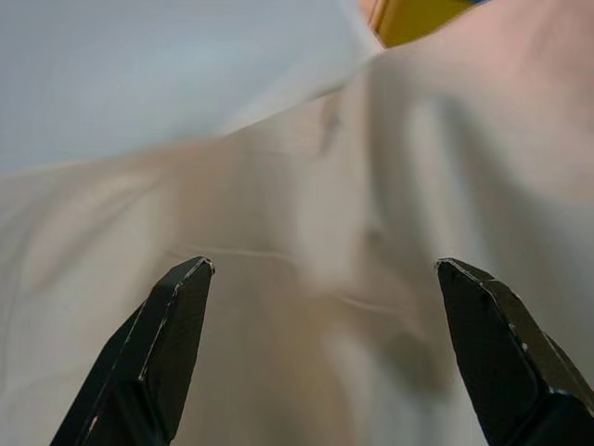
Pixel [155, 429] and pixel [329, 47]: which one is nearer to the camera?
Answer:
pixel [155, 429]
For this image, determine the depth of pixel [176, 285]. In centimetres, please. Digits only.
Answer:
8.6
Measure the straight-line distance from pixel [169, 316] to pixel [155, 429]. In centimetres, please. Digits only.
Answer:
2.2
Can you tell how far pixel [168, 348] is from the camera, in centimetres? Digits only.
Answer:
7.7
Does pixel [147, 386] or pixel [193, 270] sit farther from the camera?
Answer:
pixel [193, 270]
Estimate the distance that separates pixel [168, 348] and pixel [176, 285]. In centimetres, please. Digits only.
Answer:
1.4
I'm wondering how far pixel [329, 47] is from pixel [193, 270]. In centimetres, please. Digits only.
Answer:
29.7
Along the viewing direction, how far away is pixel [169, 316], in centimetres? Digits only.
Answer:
7.9
